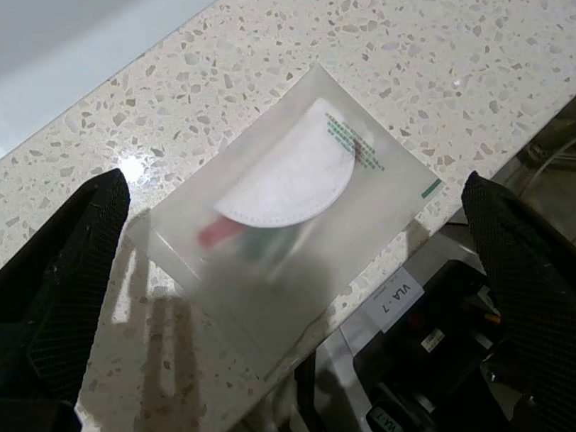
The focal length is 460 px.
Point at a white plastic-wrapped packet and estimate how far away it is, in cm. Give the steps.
Location: (269, 229)
Endpoints: (196, 303), (383, 128)
Span in the image = √((383 - 196)² + (303 - 128)²) = 256 px
Real span ≈ 9.8 cm
Distance = focal length × real span / span in the image = 460 × 9.8 / 256 = 17.6 cm
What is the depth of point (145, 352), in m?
0.160
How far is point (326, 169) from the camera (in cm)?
17.7
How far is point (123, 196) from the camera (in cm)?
13.1
